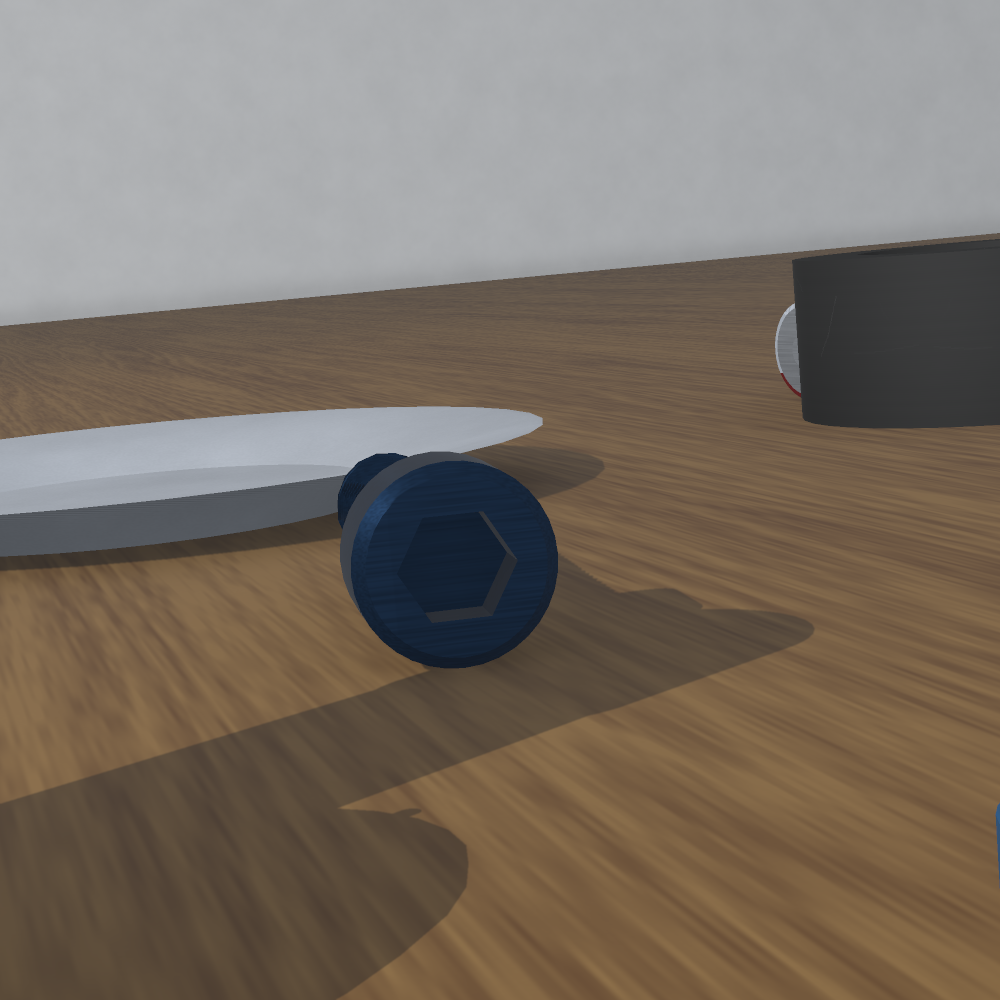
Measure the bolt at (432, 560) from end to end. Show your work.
Actual span ≈ 3.2 cm
Endpoints: (340, 563), (557, 556)
Span in pixels = √((557 − 340)² + (563 − 556)²) = 217 px
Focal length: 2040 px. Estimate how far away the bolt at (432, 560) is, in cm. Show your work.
Depth = focal length × actual span / span in pixels = 2040 × 3.2 / 217 = 30.1 cm
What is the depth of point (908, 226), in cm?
315.1
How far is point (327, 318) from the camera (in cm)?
191.4
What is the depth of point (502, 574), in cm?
30.5
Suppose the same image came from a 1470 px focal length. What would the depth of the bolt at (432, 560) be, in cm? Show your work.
Depth = focal length × actual span / span in pixels = 1470 × 3.2 / 217 = 21.7 cm
